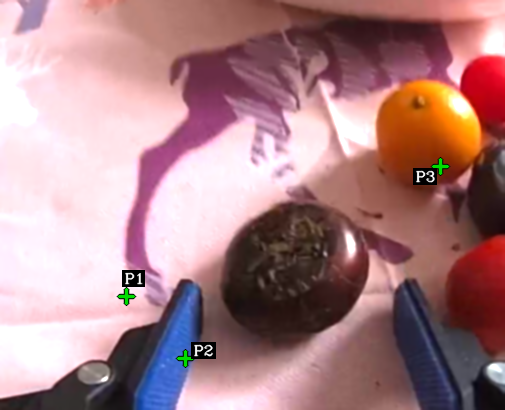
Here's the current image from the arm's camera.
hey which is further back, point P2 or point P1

point P1

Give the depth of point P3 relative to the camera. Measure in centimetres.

12.8 cm

